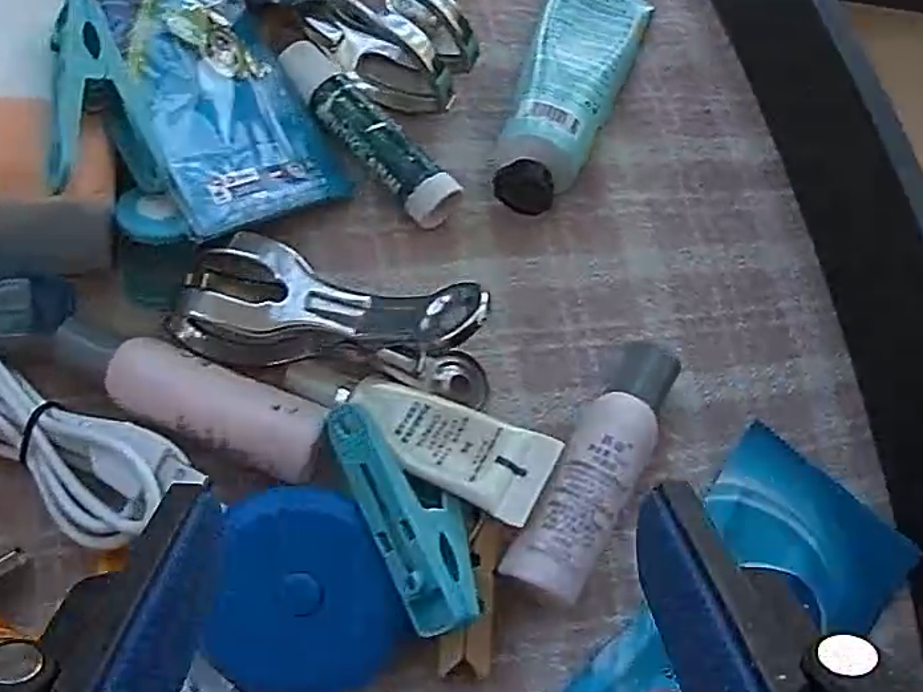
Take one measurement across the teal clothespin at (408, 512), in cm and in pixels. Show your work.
Actual size ≈ 5.5 cm
Edge pixels: (353, 400), (465, 627)
Size in the image = sqrt((465 - 353)^2 + (627 - 400)^2) = 253 px
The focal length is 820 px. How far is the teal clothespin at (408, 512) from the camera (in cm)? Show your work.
Depth = focal length * actual size / size in the image = 820 * 5.5 / 253 = 17.8 cm
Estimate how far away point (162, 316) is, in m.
0.206
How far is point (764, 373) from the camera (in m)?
0.220
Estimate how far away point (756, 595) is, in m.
0.084
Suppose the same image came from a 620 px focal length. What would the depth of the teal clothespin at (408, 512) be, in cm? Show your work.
Depth = focal length * actual size / size in the image = 620 * 5.5 / 253 = 13.5 cm
